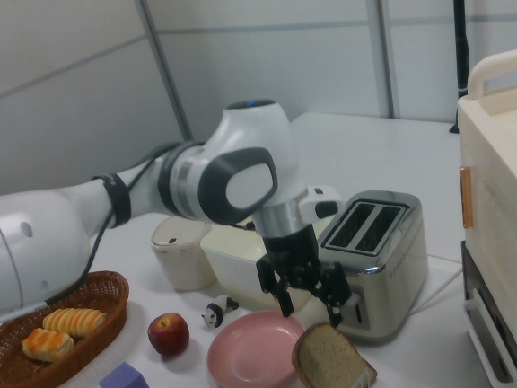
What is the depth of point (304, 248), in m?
0.756
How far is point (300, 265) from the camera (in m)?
0.762
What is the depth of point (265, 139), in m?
0.677
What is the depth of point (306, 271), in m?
0.782
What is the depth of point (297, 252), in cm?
75.4
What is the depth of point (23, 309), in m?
0.515
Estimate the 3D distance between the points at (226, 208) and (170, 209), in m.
0.101
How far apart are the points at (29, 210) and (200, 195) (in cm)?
19.2
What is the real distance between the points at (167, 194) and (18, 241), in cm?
22.6
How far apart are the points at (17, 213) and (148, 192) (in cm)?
22.1
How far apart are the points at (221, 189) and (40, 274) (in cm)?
21.7
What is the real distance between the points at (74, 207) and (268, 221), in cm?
26.6
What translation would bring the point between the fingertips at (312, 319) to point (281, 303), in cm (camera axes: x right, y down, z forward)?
-4.9, -2.4, 0.6
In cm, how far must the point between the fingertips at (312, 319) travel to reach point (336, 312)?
6.1
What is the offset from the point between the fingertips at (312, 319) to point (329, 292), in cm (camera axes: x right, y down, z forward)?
2.3, -4.7, -4.0
